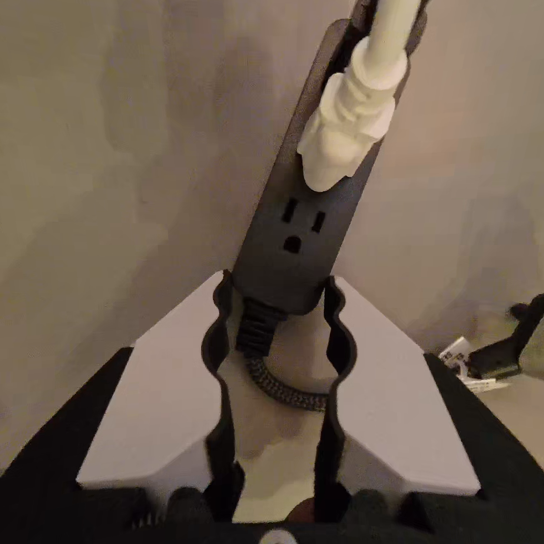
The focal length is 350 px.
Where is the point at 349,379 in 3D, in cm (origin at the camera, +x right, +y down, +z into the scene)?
(1.9, 2.6, 8.1)

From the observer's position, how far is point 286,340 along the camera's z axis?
6.63 inches

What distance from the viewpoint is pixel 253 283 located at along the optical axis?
0.144 m

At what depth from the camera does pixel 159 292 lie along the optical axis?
0.561ft

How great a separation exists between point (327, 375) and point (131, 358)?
4.17 inches

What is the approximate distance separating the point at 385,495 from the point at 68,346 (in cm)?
16.3

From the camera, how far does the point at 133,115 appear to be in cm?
17.7

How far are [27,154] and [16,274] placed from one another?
0.187 feet

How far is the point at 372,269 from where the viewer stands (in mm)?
171

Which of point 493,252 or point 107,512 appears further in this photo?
point 493,252

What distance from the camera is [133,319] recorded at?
0.557 ft

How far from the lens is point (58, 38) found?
17.9cm

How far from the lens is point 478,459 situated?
6.2cm

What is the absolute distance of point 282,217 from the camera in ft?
0.483

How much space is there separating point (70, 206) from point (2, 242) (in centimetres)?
3.7

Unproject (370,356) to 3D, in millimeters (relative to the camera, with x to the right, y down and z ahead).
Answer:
(26, 23, 88)

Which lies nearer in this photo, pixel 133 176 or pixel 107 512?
pixel 107 512

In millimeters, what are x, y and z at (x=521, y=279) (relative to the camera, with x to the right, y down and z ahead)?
(122, 5, 170)

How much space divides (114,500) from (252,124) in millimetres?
162

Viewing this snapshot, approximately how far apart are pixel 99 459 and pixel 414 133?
181 mm
